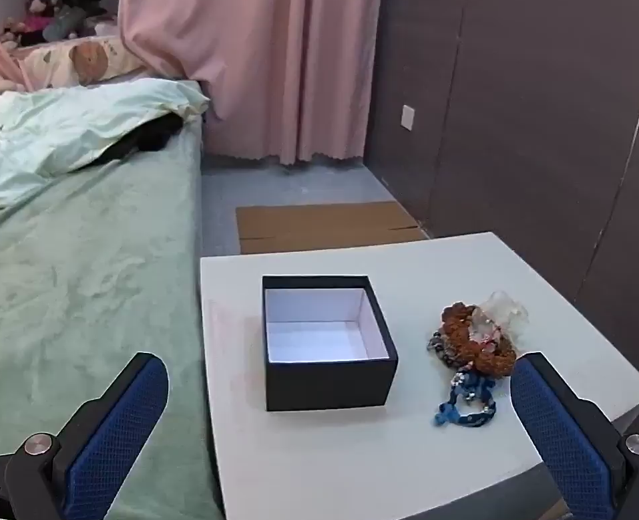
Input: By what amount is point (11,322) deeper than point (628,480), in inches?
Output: 12.3 in
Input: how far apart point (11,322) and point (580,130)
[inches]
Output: 42.9 in
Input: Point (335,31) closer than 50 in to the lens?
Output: no
